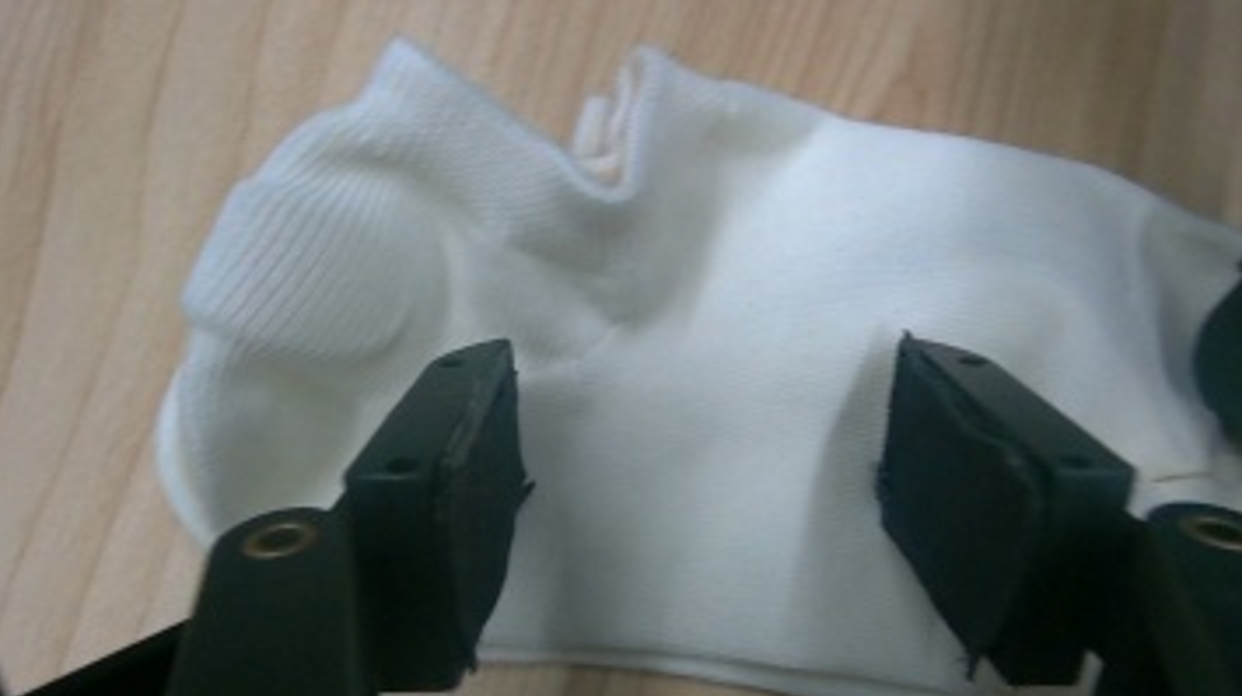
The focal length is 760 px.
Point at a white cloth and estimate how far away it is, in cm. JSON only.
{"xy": [701, 260], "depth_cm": 11.0}
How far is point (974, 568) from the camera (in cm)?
7.7
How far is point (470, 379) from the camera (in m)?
0.09
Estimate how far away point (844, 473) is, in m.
0.10
